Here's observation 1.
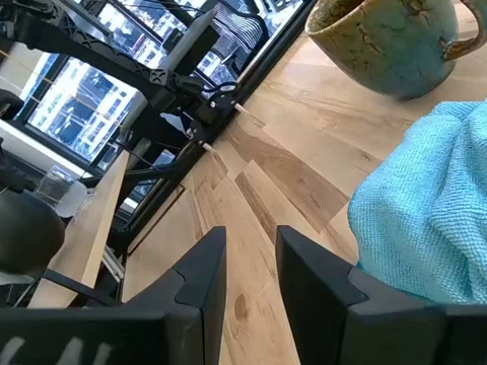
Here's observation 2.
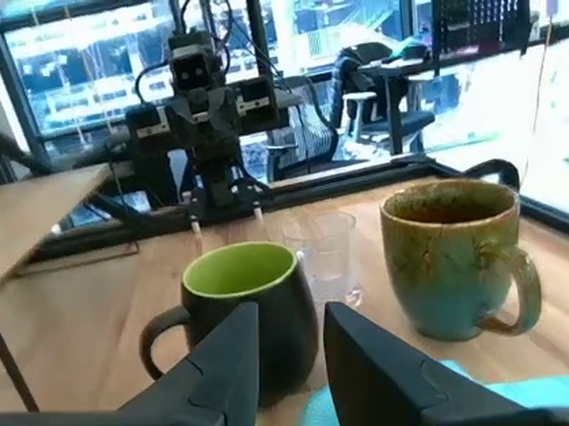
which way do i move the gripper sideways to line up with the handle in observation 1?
right

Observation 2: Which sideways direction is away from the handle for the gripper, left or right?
right

